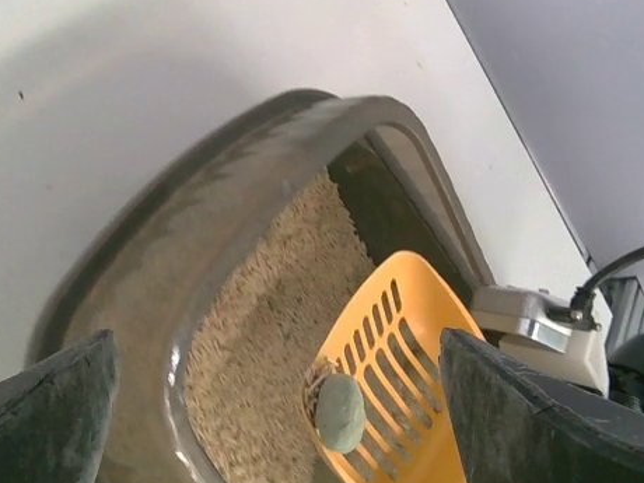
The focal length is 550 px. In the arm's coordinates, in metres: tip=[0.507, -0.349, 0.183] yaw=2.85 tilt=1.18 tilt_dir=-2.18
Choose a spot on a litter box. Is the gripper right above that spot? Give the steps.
Litter box: pixel (179, 238)
Spot straight below the gripper: (196, 350)
Offset right in the image: about 0.002 m
Offset up in the image: about 0.045 m
Image right, in the arm's axes = (cos(yaw), sin(yaw)) = (cos(2.85), sin(2.85)) = (-0.958, 0.287)
Image up, in the arm's axes = (-sin(yaw), cos(yaw)) = (-0.287, -0.958)
Move = offset right * image right + offset up * image up = 0.002 * (-0.958, 0.287) + 0.045 * (-0.287, -0.958) = (-0.015, -0.043) m
New position = tip + move = (0.507, -0.349) + (-0.015, -0.043) = (0.492, -0.392) m
Distance to move = sqrt((-0.015)^2 + (-0.043)^2) = 0.046 m
Lined up (within 0.02 m)? 0.046 >= 0.02, so no
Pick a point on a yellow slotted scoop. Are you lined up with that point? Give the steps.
Yellow slotted scoop: pixel (403, 469)
Spot straight below the gripper: (196, 350)
Offset right in the image: about 0.115 m
Offset up in the image: about -0.051 m
Image right, in the arm's axes = (cos(yaw), sin(yaw)) = (cos(2.85), sin(2.85)) = (-0.958, 0.287)
Image up, in the arm's axes = (-sin(yaw), cos(yaw)) = (-0.287, -0.958)
Move = offset right * image right + offset up * image up = 0.115 * (-0.958, 0.287) + (-0.051) * (-0.287, -0.958) = (-0.096, 0.082) m
New position = tip + move = (0.507, -0.349) + (-0.096, 0.082) = (0.411, -0.267) m
Distance to move = sqrt((-0.096)^2 + 0.082^2) = 0.126 m
Lined up (within 0.02 m)? 0.126 >= 0.02, so no
